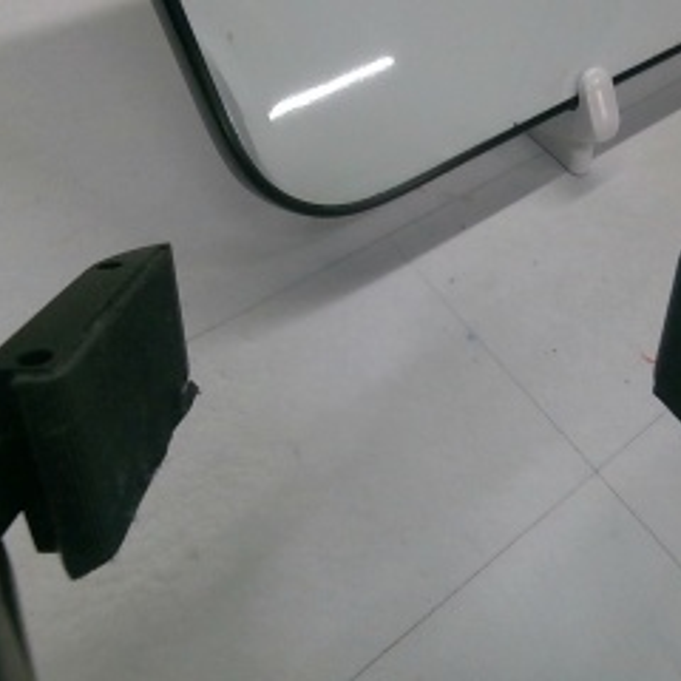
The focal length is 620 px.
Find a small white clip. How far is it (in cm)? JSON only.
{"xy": [583, 126], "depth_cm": 19.7}
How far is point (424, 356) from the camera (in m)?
0.17
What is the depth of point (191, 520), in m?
0.14
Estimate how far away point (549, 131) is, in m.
0.21
